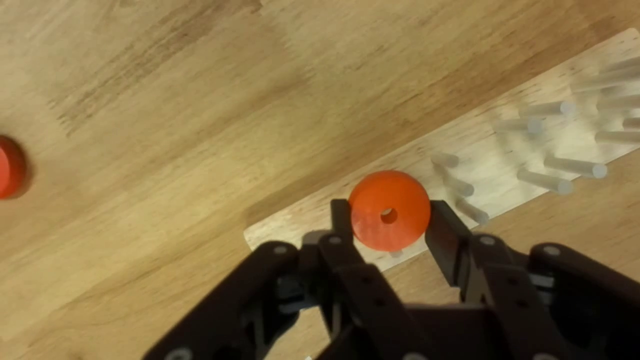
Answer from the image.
depth order the orange disk located at (389, 195) vs the surface at (80, 320) - farther ... the surface at (80, 320)
viewer distance to the surface at (84, 343) ... 8.7 inches
measured depth of the loose disk located at (10, 167) ... 7.9 inches
the pegs located at (574, 166) depth ... 6.8 inches
